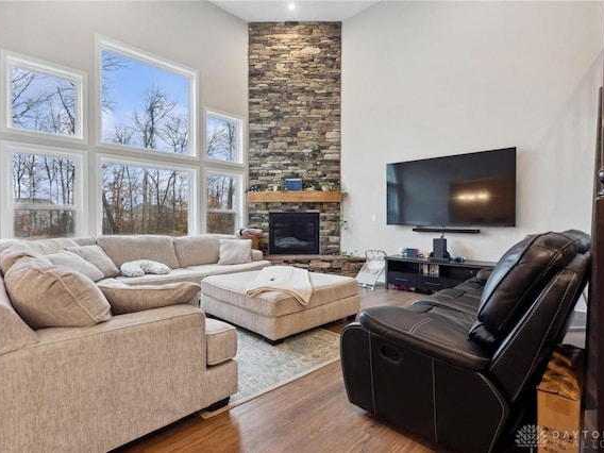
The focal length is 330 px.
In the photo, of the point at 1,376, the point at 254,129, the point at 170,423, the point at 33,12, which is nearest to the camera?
the point at 1,376

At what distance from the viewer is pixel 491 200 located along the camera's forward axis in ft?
14.0

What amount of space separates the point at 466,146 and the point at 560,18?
1.68 m

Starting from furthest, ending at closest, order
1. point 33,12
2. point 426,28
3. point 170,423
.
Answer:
point 426,28 → point 33,12 → point 170,423

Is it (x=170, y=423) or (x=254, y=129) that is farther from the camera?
(x=254, y=129)

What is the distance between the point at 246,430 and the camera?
1651 millimetres

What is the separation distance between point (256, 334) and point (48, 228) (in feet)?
9.94

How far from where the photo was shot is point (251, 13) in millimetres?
5783

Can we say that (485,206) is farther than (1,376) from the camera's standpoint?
Yes

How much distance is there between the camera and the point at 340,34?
601 cm

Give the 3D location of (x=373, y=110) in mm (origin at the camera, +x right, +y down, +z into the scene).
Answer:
(1222, -1991, 5637)

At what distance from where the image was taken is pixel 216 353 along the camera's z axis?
1747mm

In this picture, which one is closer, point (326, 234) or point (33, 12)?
point (33, 12)

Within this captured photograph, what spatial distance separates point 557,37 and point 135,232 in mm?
5987

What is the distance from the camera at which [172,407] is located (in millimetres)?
1574

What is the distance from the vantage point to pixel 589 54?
3.77m

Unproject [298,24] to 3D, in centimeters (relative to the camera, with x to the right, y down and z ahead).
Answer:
(-7, -371, 602)

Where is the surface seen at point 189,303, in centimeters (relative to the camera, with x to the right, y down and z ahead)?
(-62, 43, 179)

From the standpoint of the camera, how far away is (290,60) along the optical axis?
19.8 ft

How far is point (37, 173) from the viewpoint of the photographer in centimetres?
384

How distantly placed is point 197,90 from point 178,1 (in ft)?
4.31

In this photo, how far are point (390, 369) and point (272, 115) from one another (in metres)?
5.35

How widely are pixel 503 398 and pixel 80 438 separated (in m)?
1.69
